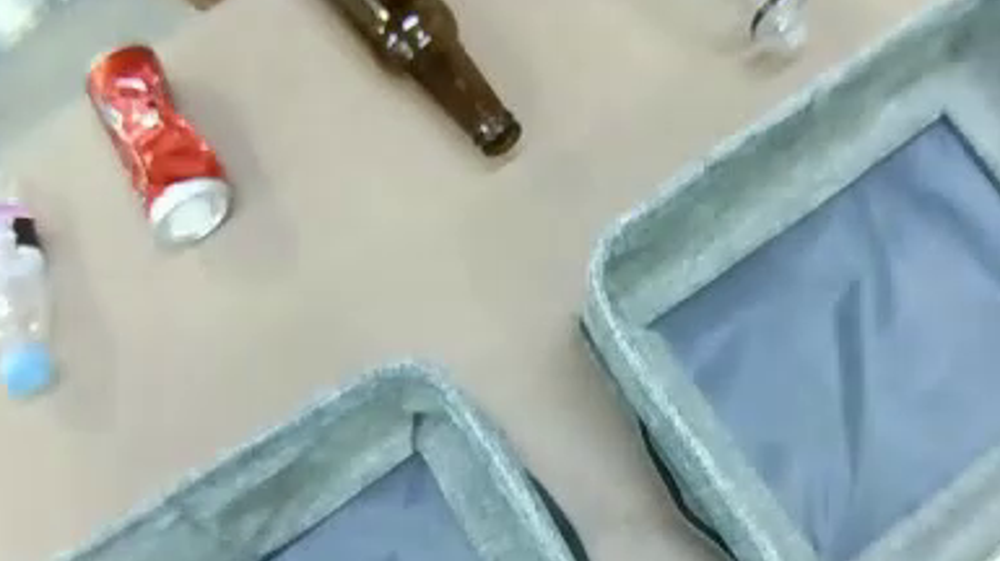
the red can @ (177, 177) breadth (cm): 4
